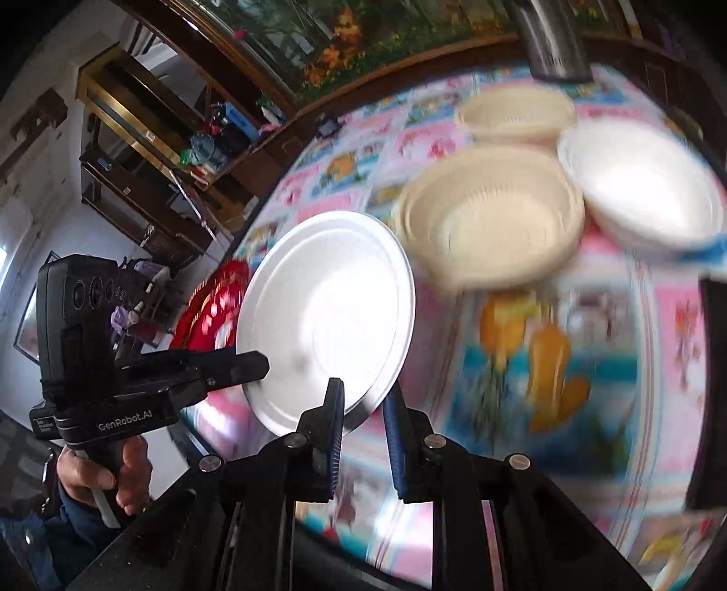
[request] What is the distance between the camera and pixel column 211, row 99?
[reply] about 131.6 cm
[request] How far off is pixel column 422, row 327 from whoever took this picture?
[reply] about 20.4 cm
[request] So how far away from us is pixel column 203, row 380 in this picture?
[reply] about 17.1 cm
